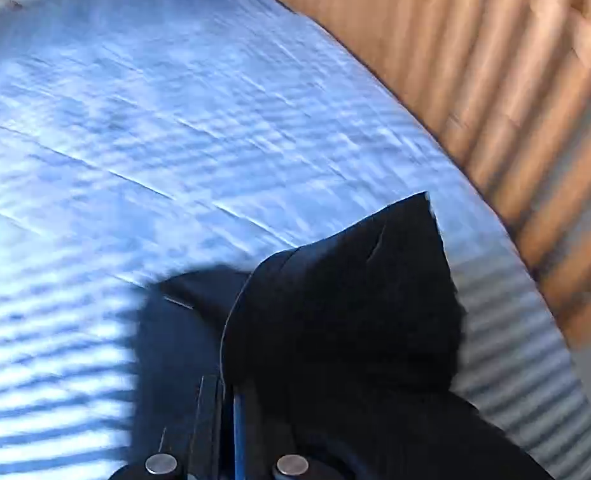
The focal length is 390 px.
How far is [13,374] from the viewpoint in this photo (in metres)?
0.223

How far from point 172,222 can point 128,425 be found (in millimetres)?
175

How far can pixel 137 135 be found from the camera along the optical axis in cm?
40.0

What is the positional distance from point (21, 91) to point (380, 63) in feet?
1.804

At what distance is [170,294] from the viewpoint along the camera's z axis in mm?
280

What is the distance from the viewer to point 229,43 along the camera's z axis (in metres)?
0.561

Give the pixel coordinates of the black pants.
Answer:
(352, 315)

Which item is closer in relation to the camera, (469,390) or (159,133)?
(469,390)

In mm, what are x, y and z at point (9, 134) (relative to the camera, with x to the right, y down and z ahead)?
(-359, -150, 398)

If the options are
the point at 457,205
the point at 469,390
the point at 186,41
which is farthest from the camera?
the point at 186,41

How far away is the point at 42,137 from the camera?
39.3 cm

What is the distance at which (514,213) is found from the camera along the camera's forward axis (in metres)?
0.398

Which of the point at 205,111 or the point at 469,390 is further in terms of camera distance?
the point at 205,111

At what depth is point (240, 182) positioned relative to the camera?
1.200 ft

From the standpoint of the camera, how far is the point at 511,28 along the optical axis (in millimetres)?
339

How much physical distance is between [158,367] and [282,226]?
0.157 metres

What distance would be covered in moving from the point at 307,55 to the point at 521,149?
329 millimetres

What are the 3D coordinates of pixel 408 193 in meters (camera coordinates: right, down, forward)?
(0.112, -0.047, 0.377)
